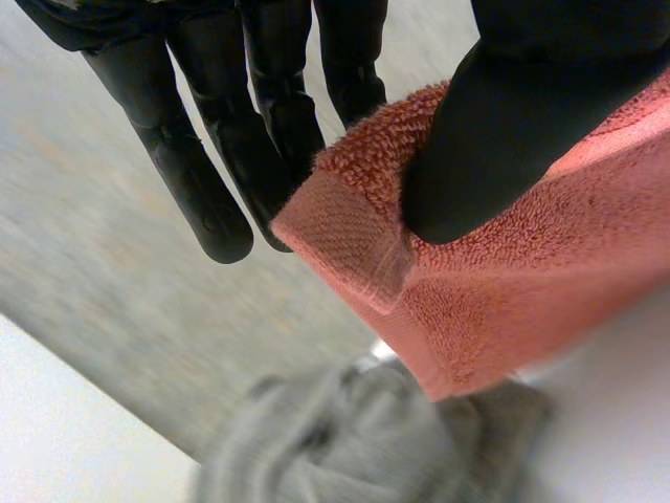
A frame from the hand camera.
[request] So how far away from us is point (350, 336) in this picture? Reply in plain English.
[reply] The estimated depth of point (350, 336) from the camera is 72.2 centimetres.
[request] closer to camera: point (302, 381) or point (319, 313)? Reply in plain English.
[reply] Of point (302, 381) and point (319, 313), the camera is closer to point (302, 381).
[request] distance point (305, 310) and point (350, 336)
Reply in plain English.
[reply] A straight line from point (305, 310) to point (350, 336) would be 9.3 centimetres long.
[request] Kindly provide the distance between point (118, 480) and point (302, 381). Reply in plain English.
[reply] The estimated distance from point (302, 381) to point (118, 480) is 30.6 centimetres.
